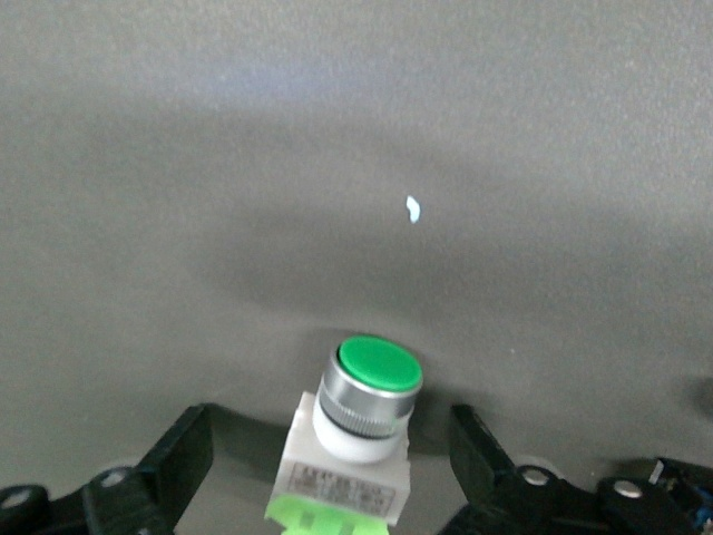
What's the range from the camera to the point at (85, 108)?
11.7 centimetres
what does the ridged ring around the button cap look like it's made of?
It looks like silver-coloured metal.
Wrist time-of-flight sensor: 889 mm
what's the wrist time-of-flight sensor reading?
The wrist time-of-flight sensor reads 889 mm.
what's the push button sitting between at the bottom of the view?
Two black gripper fingers
What's the length of the vector from the green-faced button @ (353, 437) to the point at (191, 253)?
7.2 centimetres
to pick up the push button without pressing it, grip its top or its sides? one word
Sides
Tell me the distance from the camera to the green-faced button @ (353, 437).
11.7 centimetres
